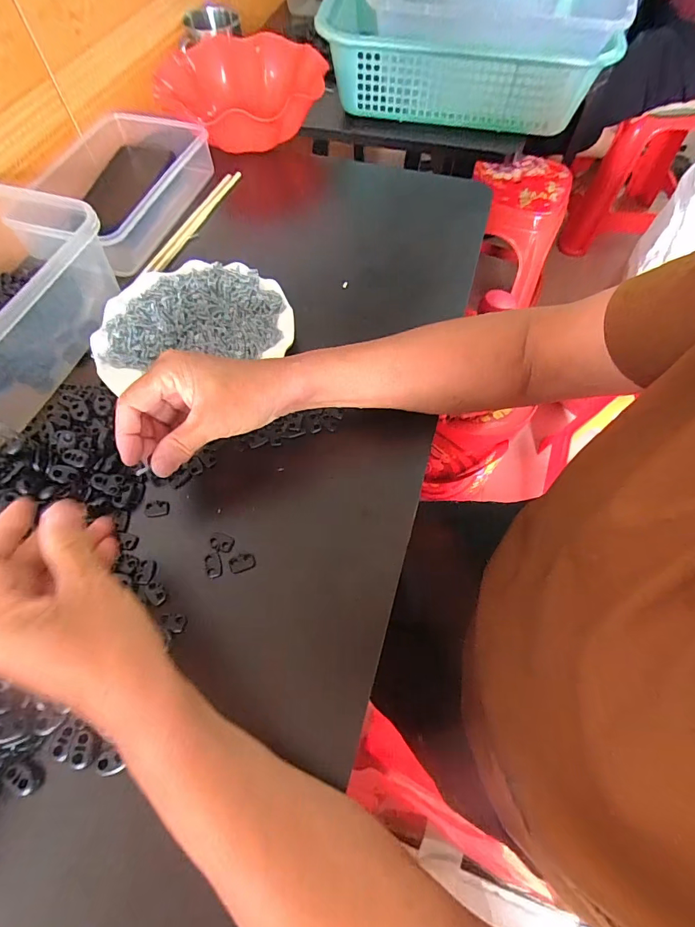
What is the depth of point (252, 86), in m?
0.56
